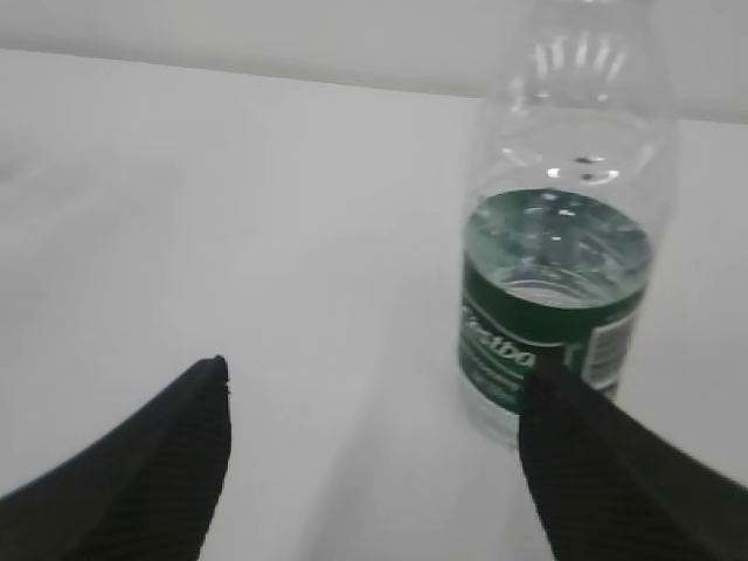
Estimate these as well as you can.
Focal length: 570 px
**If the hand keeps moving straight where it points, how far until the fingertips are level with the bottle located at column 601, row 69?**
351 millimeters.

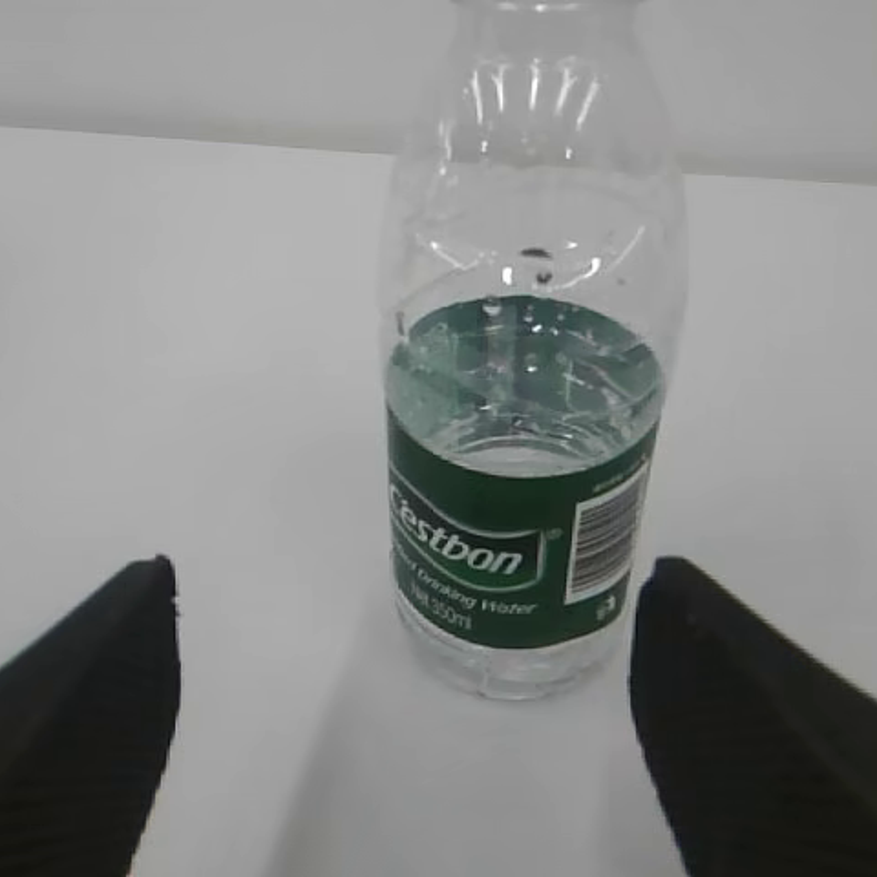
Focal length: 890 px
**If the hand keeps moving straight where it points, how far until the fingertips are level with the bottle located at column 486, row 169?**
368 millimeters.

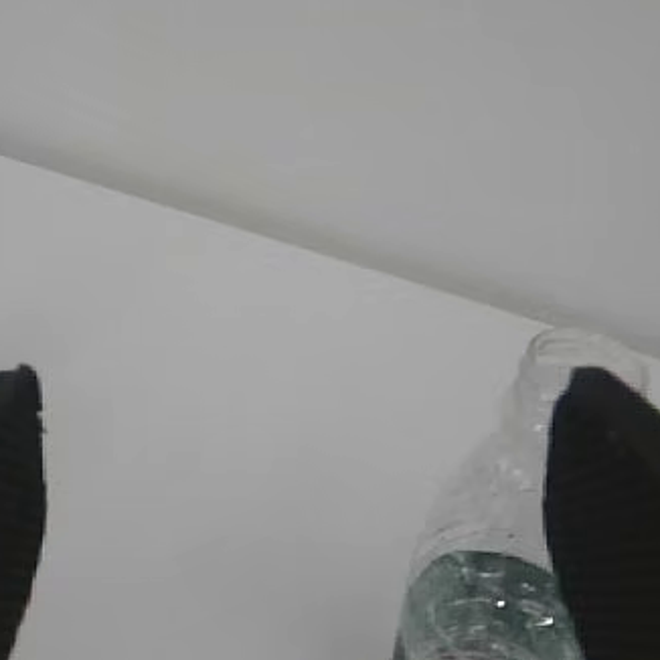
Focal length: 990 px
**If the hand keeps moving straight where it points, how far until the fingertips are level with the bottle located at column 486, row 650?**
84 millimeters.

